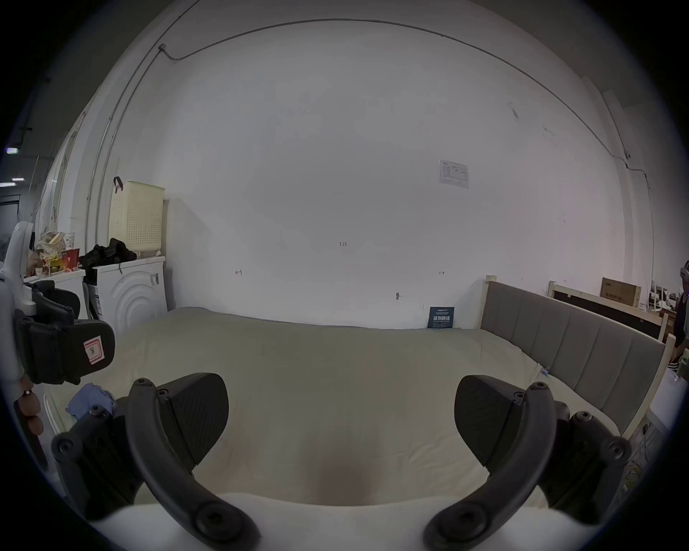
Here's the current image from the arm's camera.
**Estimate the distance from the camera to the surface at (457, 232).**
1.130 metres, roughly.

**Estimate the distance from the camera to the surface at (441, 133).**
1.032 metres, roughly.

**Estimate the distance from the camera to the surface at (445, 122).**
1.016 metres, roughly.

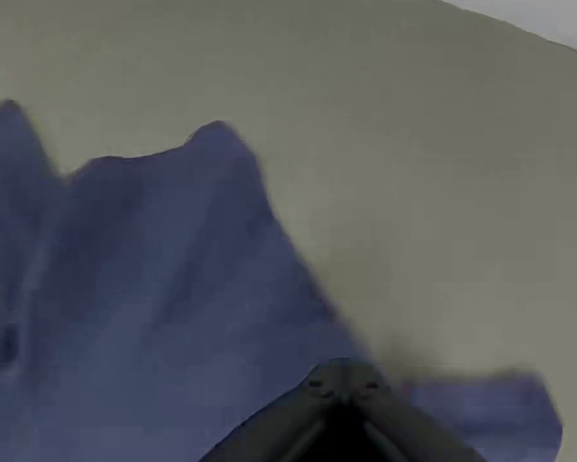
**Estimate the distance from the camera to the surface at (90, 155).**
0.251 metres, roughly.

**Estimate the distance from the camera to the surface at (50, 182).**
0.233 metres, roughly.

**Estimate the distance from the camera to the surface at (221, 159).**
0.252 metres, roughly.

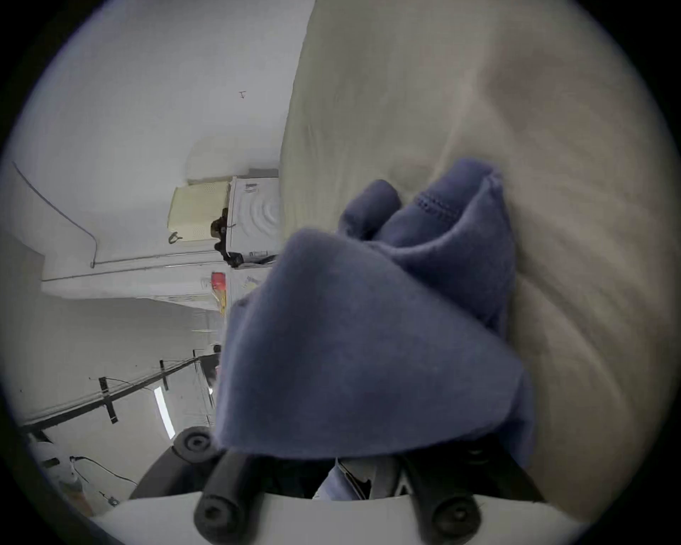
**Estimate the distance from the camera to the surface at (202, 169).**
1.130 metres, roughly.

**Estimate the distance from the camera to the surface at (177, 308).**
4.990 metres, roughly.

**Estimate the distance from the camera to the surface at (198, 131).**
0.812 metres, roughly.

